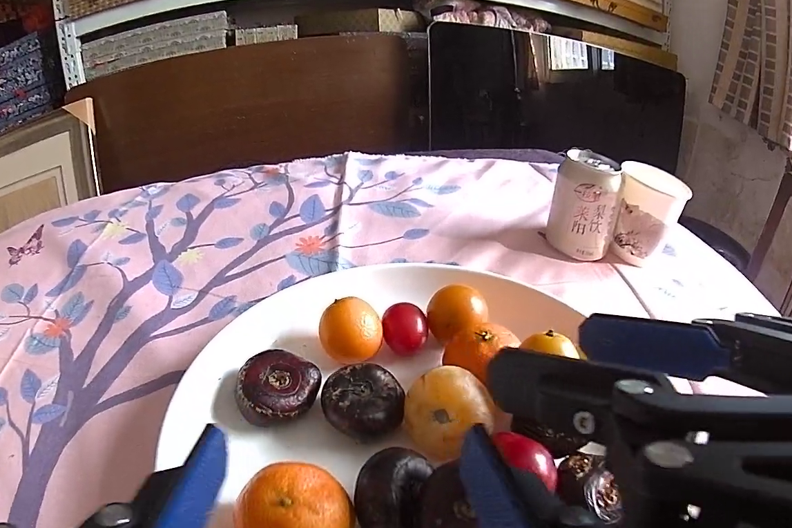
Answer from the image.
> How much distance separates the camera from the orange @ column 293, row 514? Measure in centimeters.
About 13.8 centimeters
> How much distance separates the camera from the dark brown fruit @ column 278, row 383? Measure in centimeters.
About 21.1 centimeters
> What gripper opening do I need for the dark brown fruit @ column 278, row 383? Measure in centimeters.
About 4.0 centimeters
